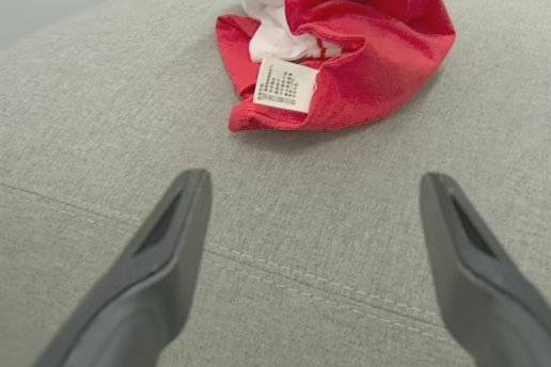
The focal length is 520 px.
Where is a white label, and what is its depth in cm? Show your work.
Position in the image: (286, 82)
Opposite edges: (258, 79), (313, 92)
Apparent size = sqrt((313 - 258)**2 + (92 - 79)**2) = 57 px
Real size ~ 3.0 cm
Distance from the camera = focal length * real size / apparent size = 520 * 3.0 / 57 = 27.4 cm
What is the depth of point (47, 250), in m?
0.284
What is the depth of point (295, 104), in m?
0.279
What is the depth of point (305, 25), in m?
0.326
